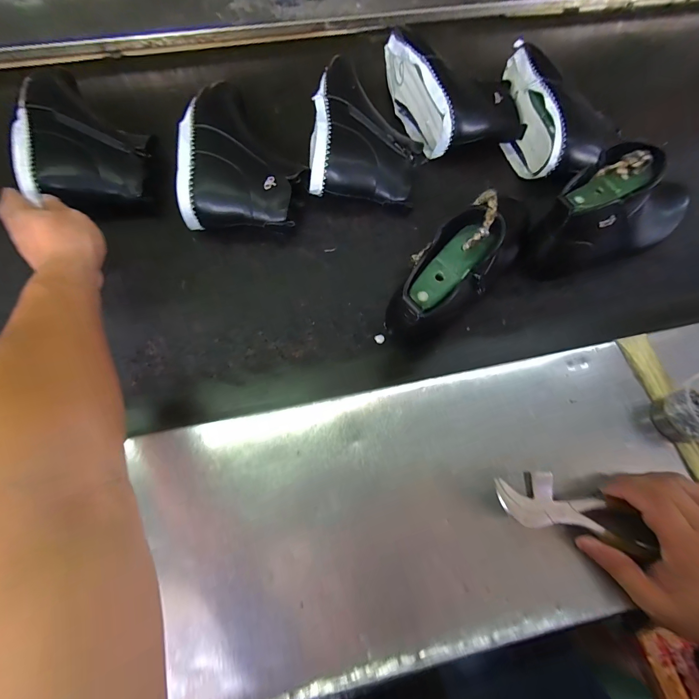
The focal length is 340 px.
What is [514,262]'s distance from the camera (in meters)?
0.425

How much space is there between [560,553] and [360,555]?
0.176m

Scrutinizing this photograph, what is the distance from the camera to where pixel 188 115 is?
17.26 inches

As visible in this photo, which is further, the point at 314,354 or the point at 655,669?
the point at 655,669

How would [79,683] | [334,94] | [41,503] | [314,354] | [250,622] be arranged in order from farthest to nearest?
[334,94]
[314,354]
[250,622]
[41,503]
[79,683]

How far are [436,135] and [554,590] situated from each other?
559 millimetres

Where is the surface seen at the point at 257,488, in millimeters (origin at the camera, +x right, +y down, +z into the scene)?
(-84, 128, 315)

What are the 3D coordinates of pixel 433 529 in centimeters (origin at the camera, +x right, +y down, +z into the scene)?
(7.6, 16.3, 30.9)

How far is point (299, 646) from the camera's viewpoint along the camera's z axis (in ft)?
0.892

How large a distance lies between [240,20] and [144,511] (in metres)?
0.790

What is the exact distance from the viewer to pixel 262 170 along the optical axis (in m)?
0.437

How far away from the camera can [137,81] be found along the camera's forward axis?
0.643m

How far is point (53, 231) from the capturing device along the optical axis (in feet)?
1.093

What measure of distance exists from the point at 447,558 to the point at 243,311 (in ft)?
1.143

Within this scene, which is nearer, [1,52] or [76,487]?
[76,487]

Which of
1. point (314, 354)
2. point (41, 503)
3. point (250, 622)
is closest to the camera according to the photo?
point (41, 503)

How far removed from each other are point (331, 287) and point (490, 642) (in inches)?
15.09

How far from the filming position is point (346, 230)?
1.590 feet

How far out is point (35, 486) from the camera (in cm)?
18.0

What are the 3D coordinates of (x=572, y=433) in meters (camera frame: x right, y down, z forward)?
(0.222, 0.083, 0.340)

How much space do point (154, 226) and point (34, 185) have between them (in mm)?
131

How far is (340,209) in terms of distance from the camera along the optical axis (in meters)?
0.503

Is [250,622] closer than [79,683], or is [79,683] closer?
[79,683]
